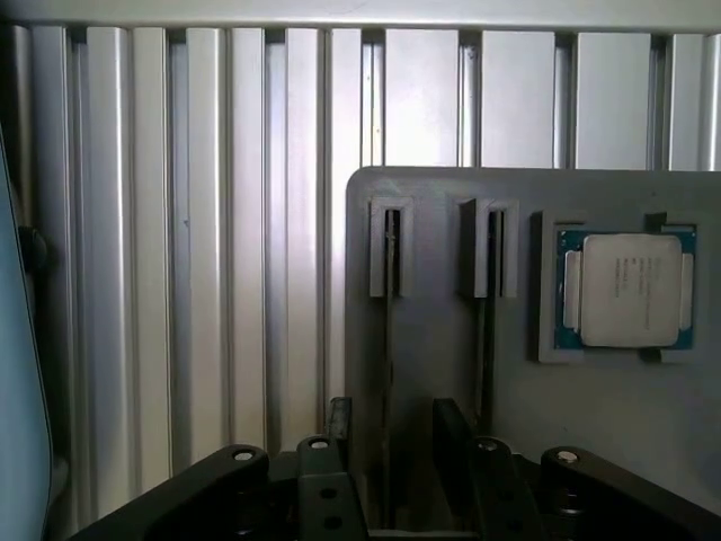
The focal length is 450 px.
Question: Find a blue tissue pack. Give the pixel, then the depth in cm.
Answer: I can't find the blue tissue pack in this picture.

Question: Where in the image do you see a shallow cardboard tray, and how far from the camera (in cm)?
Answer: No shallow cardboard tray in view, so I can't say.

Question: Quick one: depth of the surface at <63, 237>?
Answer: 18.3 centimeters

